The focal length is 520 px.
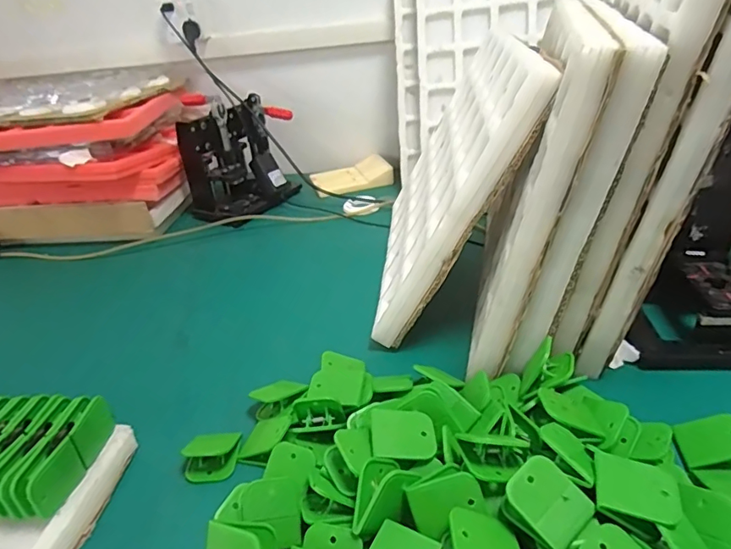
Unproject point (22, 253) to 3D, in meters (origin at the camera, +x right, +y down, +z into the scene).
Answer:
(-0.634, -0.038, 0.953)

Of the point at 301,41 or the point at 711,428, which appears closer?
the point at 711,428

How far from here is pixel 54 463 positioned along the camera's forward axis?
1.439 ft

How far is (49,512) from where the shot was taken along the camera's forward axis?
0.434 metres

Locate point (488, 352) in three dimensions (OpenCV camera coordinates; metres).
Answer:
(0.126, 0.079, 0.528)

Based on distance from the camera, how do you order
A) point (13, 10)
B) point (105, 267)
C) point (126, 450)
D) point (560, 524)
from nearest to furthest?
point (560, 524) < point (126, 450) < point (105, 267) < point (13, 10)

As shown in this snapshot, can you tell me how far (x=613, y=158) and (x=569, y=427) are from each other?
22.7cm

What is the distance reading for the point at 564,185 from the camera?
425 millimetres

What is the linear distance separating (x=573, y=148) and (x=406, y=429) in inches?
10.68

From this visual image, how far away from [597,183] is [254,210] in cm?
74.2

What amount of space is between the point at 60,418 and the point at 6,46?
42.01 inches

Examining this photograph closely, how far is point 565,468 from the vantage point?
39.7 centimetres

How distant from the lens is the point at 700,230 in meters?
0.632

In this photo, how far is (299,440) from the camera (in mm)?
487

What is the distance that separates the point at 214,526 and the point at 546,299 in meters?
0.352

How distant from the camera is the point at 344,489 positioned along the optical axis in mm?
423

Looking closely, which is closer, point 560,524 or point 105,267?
point 560,524

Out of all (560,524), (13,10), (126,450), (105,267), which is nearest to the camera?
(560,524)

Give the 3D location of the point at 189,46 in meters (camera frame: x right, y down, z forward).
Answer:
(-0.369, -0.477, 1.078)

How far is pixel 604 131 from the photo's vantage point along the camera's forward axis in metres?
0.403

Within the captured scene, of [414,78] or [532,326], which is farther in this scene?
[414,78]

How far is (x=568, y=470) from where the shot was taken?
394 mm

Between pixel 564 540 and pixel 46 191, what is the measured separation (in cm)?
97.8
